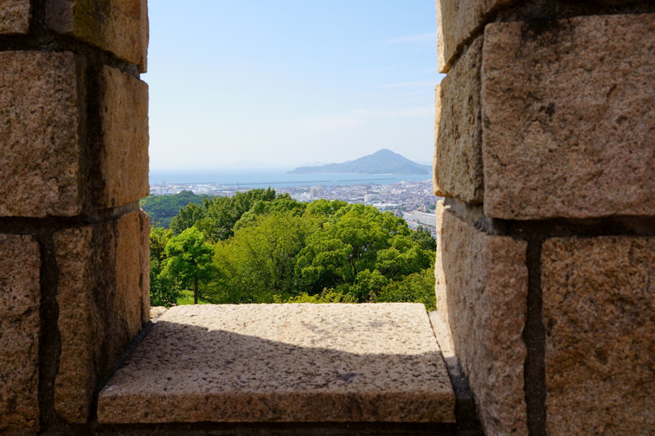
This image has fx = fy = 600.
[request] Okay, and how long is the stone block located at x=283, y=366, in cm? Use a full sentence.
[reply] Along its longest axis, the stone block located at x=283, y=366 measures 60.0 centimeters.
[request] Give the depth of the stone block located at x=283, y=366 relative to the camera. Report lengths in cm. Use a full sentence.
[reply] The distance between the lens and the stone block located at x=283, y=366 is 111.7 centimeters.
